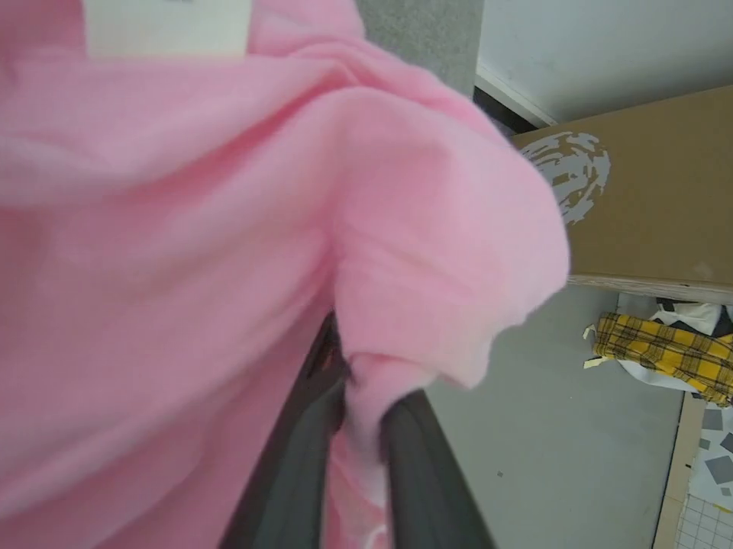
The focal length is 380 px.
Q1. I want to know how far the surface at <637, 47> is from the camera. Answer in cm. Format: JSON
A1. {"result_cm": 48.5}

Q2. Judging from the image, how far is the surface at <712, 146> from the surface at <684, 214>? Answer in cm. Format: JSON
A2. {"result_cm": 8.2}

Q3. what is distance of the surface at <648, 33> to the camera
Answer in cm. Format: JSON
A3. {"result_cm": 46.0}

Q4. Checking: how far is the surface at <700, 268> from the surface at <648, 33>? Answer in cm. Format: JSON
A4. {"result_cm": 30.9}

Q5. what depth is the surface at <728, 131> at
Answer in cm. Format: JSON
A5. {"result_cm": 38.6}

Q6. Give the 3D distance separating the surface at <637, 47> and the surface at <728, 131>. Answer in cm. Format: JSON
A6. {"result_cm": 17.9}

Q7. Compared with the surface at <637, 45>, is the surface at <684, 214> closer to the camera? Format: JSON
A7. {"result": true}

